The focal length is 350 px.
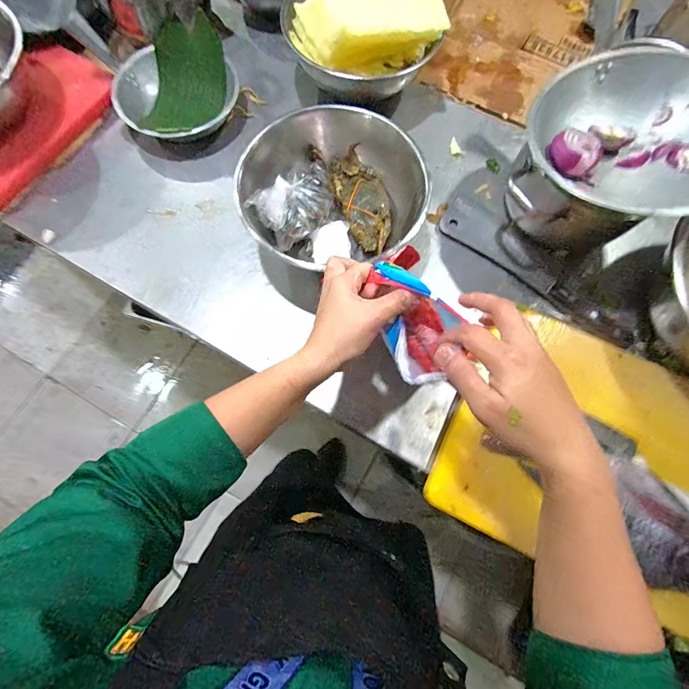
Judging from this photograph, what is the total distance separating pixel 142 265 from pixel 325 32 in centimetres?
45.0

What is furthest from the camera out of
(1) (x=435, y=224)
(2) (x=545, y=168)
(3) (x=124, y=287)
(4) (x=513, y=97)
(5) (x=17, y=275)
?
(5) (x=17, y=275)

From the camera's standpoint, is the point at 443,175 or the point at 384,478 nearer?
the point at 443,175

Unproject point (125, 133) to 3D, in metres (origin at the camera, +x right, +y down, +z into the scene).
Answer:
(-0.380, -0.366, 0.613)

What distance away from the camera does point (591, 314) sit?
50.8cm

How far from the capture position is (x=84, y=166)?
1.947 ft

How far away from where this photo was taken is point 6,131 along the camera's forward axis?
1.808 ft

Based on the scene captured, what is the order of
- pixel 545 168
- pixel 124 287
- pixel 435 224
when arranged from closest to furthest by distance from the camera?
pixel 545 168, pixel 124 287, pixel 435 224

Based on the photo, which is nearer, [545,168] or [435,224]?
[545,168]

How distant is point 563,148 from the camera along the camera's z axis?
1.508 feet

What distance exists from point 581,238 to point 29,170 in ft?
2.843

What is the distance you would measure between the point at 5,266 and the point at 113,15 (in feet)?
4.377

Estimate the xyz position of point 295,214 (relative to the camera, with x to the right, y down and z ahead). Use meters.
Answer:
(-0.069, -0.184, 0.500)

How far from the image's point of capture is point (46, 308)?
140.8 centimetres

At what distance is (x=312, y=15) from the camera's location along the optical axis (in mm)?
549

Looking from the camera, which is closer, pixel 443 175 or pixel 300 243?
pixel 300 243

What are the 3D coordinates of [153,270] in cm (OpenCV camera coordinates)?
(-29.1, -11.3, 53.8)

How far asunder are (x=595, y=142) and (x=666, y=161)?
10.1 centimetres

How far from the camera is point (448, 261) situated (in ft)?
1.837

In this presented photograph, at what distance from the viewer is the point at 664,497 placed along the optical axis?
403 mm

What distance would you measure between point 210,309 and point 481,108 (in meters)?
0.605

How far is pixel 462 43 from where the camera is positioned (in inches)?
27.04

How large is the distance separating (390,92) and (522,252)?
0.354 meters
